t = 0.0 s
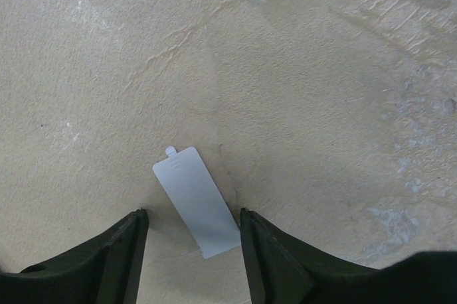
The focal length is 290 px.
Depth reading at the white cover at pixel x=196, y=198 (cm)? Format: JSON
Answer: {"result_cm": 15.0}
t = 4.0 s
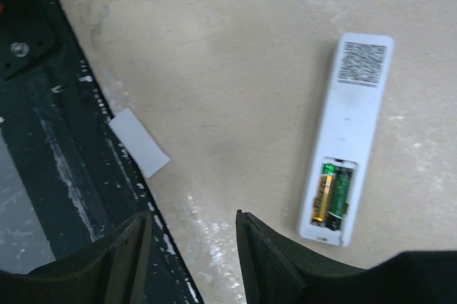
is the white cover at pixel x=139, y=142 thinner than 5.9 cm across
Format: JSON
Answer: {"result": true}
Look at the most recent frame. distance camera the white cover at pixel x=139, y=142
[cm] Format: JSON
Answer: {"result_cm": 25.3}
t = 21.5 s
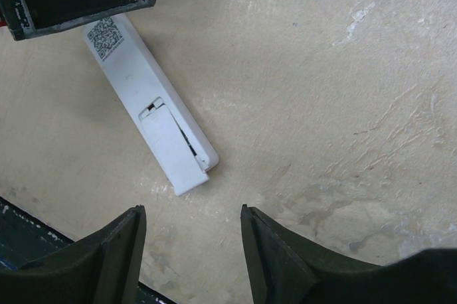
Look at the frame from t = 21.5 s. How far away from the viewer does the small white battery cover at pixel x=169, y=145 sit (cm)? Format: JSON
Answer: {"result_cm": 20.2}
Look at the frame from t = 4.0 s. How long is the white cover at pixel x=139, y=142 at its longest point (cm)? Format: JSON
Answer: {"result_cm": 6.3}
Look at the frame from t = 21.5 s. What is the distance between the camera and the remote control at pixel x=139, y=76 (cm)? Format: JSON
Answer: {"result_cm": 21.0}
